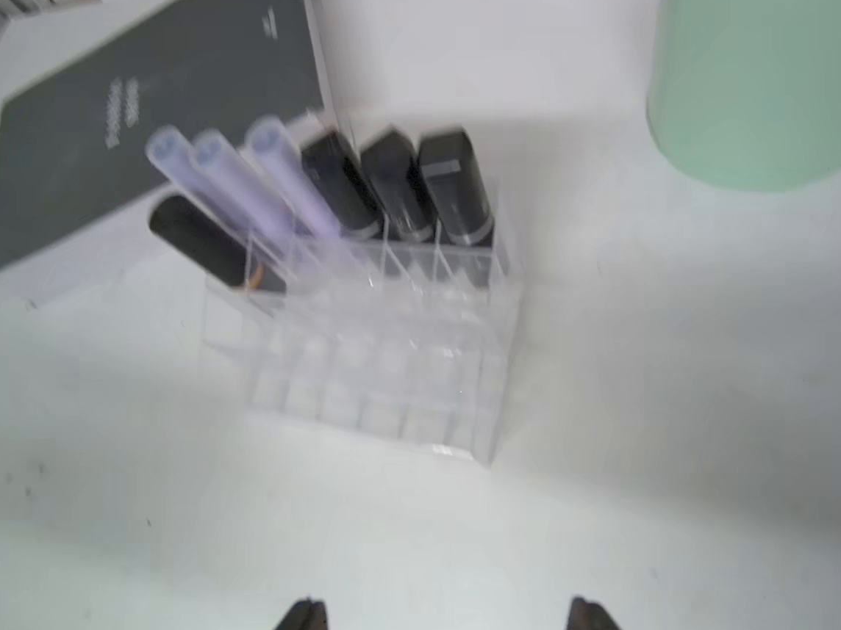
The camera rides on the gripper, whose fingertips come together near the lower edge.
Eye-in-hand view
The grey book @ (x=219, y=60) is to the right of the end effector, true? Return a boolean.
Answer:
False
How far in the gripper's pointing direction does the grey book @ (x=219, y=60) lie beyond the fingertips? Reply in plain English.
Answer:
The axial distance from the jaws to the grey book @ (x=219, y=60) is 304 mm.
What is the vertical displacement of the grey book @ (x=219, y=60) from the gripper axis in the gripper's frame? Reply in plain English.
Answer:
The tool-frame vertical offset from the gripper line to the grey book @ (x=219, y=60) comes out to 100 mm up.
